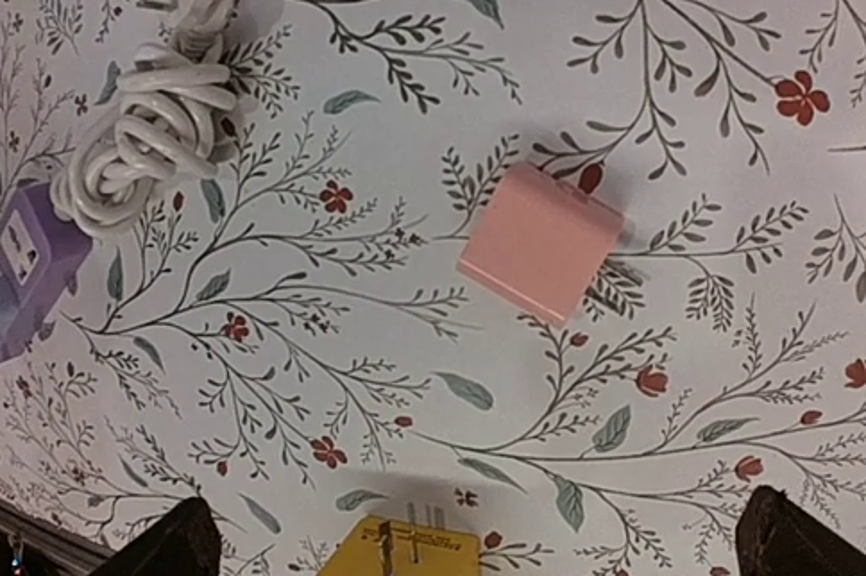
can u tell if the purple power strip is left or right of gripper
left
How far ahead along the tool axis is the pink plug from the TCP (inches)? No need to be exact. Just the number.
4
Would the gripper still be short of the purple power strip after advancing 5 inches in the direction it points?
Yes
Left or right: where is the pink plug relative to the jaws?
right
